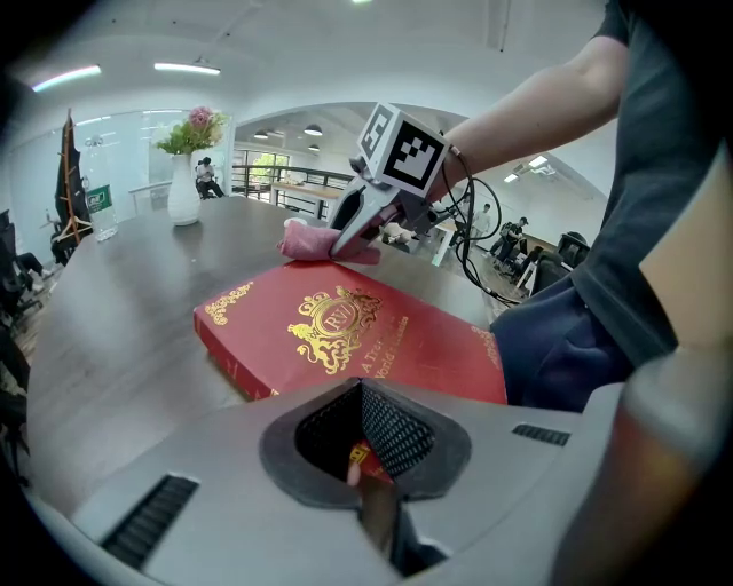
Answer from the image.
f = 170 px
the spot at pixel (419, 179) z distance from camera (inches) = 6
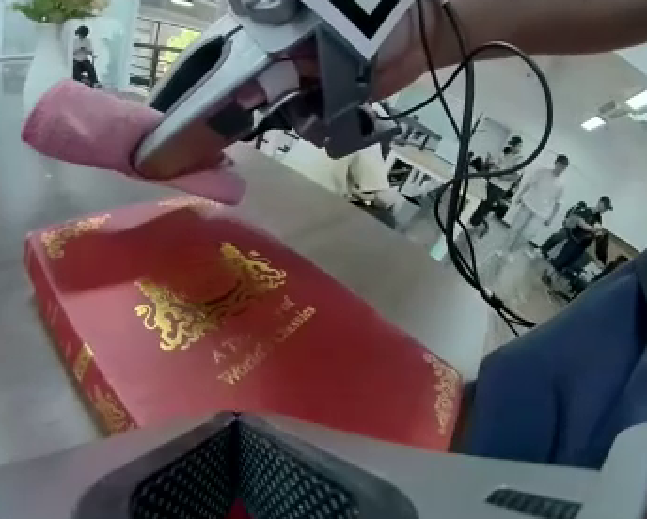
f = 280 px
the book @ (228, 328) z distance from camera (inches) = 6
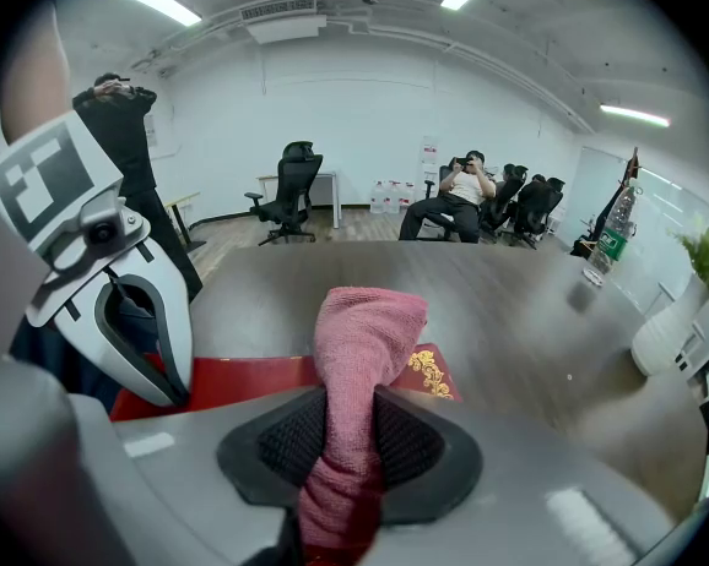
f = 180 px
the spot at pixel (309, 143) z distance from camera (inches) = 54
